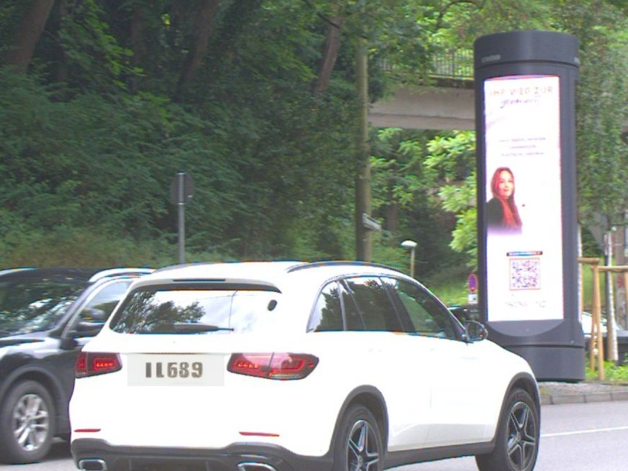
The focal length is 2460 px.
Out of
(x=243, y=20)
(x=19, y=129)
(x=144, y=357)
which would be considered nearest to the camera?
(x=144, y=357)

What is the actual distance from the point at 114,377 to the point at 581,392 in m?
17.3

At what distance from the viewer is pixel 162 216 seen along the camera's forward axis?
1263 inches

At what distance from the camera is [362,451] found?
15.4m

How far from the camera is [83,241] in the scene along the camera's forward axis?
29.6 metres

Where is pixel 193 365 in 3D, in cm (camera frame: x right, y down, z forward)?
(-73, 79, 1501)

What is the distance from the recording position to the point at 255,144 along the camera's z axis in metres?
38.2

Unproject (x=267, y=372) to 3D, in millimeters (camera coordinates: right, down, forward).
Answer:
(-283, 814, 14810)

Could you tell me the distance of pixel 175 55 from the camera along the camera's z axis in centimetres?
3616

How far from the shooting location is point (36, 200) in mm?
29927

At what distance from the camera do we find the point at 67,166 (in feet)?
100

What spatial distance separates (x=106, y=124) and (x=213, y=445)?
1744 cm

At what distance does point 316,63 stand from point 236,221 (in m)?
10.4

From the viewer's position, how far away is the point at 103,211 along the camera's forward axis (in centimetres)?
3092

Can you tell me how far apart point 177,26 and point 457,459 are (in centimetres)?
1977

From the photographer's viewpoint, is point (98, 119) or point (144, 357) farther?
point (98, 119)

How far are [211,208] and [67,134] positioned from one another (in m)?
3.07

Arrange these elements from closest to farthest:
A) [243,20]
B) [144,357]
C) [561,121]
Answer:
[144,357] → [561,121] → [243,20]

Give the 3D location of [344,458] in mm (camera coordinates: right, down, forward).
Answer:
(195, 1384, 15401)

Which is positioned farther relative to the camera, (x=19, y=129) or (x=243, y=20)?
(x=243, y=20)

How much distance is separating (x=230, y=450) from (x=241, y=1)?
898 inches

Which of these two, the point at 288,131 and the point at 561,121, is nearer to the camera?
the point at 561,121

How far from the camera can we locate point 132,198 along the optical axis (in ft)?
102
